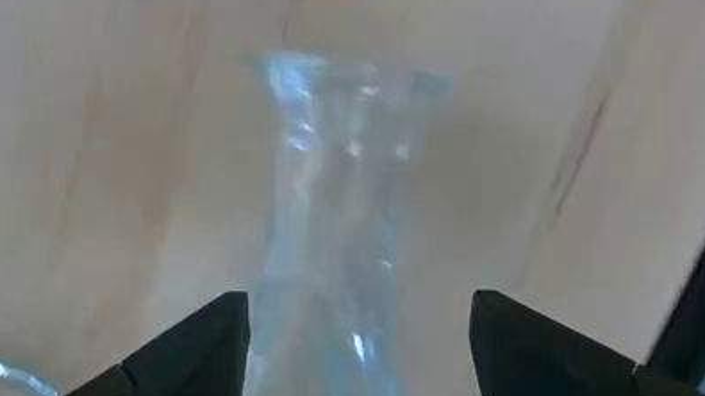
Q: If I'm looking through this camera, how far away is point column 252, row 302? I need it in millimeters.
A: 140 mm
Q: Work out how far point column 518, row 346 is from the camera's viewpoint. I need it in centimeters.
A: 8.7 cm
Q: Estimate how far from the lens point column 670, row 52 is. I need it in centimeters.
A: 14.2 cm
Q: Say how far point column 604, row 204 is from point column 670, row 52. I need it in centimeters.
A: 3.9 cm
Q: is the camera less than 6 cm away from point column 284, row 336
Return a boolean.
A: False
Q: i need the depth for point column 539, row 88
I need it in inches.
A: 5.4 in
